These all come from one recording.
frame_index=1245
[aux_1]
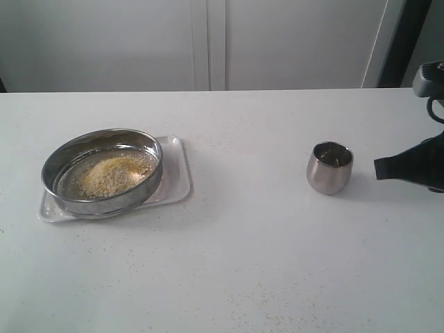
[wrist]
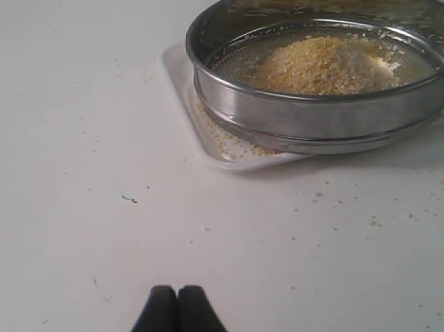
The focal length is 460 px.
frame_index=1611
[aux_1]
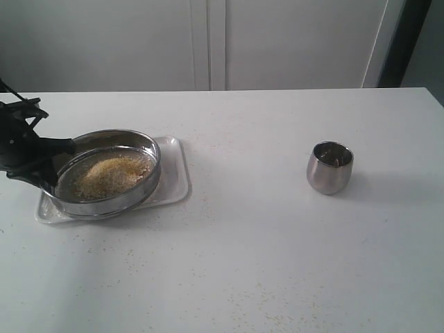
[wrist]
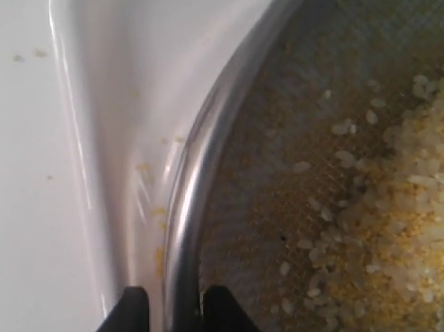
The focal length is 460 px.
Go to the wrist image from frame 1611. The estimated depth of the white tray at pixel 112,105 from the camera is 13.0 cm.
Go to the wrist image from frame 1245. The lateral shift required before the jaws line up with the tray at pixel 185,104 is 1.2 cm to the right.
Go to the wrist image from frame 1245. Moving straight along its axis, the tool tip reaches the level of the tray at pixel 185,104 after 29.6 cm.
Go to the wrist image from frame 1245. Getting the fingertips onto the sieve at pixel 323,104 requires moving 9.2 cm to the right, 2.4 cm up and 18.6 cm forward.
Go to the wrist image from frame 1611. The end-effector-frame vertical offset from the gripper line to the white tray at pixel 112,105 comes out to 5.0 cm up.
